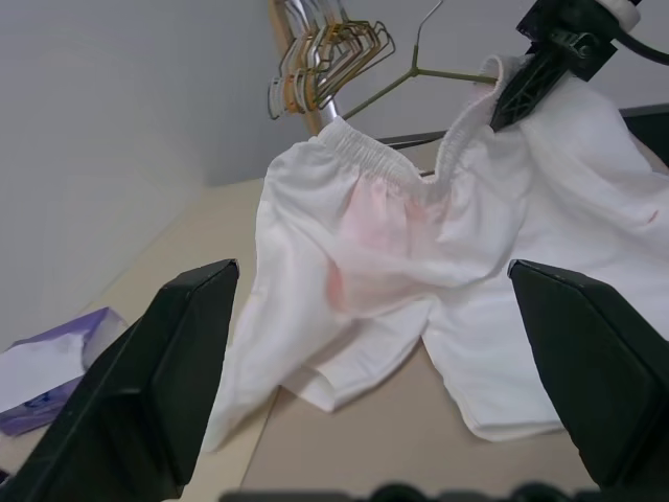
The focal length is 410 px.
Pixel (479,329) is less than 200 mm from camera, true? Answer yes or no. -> No
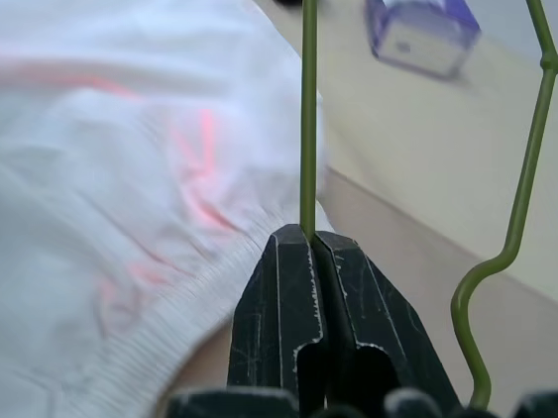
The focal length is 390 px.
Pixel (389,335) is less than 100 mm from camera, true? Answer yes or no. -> Yes
